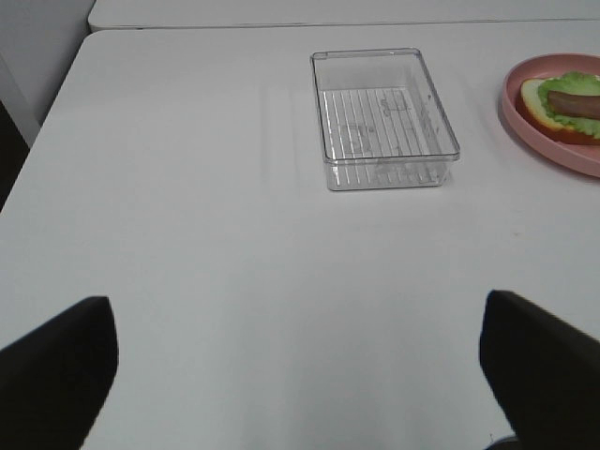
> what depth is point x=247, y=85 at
~60.0 centimetres
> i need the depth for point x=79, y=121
~55.2 centimetres
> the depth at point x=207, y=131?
~54.2 centimetres
